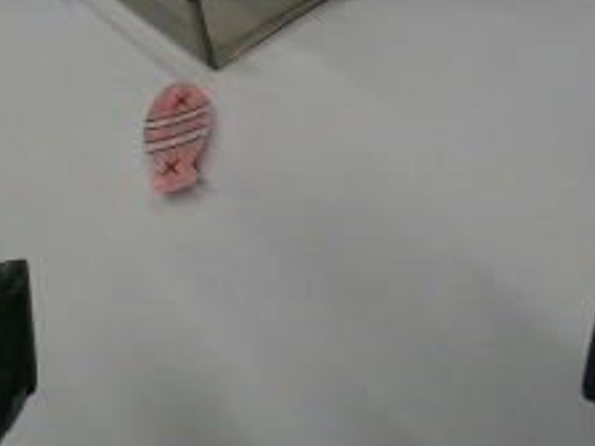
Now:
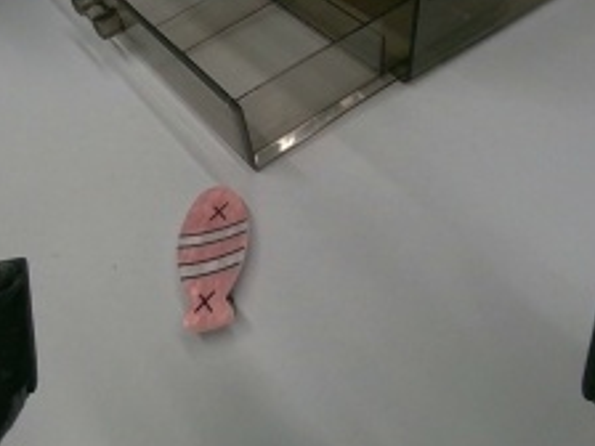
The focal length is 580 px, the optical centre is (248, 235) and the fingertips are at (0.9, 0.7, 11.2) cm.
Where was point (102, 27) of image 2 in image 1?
out of view
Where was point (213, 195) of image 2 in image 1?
[175, 89]
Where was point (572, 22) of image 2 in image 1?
out of view
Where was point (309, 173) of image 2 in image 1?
[264, 70]
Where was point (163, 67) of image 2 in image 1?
out of view
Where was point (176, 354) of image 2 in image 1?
[145, 214]
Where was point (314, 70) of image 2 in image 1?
out of view
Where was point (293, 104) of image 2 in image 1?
[247, 15]
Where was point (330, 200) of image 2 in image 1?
[284, 89]
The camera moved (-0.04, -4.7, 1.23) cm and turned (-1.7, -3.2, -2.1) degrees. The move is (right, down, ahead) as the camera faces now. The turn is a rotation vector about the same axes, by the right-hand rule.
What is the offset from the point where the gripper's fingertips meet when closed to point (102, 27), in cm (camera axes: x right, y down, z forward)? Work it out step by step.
Same point in image 1: out of view, so can't triangulate
Depth by eye ≈ 24.6 cm
Right of the camera = (x - centre x) * depth / focal length = (102 - 248) * 24.6 / 580 = -6.2 cm
Down from the camera = (y - centre y) * depth / focal length = (27 - 235) * 24.6 / 580 = -8.8 cm
From the fingertips = (right, down, depth) - fingertips = (-6.2, -8.8, 24.6) - (0.9, 0.7, 11.2) = (-7.1, -9.5, 13.4) cm
Between the fingers? no
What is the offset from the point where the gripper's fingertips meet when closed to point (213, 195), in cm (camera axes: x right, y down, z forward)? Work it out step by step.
Same point in image 1: (175, 89)
Lens distortion: small
Corrected for the turn = (175, 89) rotated by (1.7, 3.2, 2.1) degrees = (213, 69)
Shift in y = 69 - 195 = -126 px
Pixels from centre = 69 - 235 = -166 px
Depth = (focal length * move down - pixels from centre * move ahead) / shift = (580 * (-4.7) - (-166) * 1.23) / (-126) = (-2726 - (-204.18)) / (-126) = -2521.82 / (-126) = 20.0 cm
Right of the camera = (x - centre x) * depth / focal length = (213 - 248) * 20.0 / 580 = -1.2 cm
Down from the camera = (y - centre y) * depth / focal length = (195 - 235) * 20.0 / 580 = -1.4 cm
From the fingertips = (right, down, depth) - fingertips = (-1.2, -1.4, 20.0) - (0.9, 0.7, 11.2) = (-2.1, -2.1, 8.8) cm
Between the fingers? no
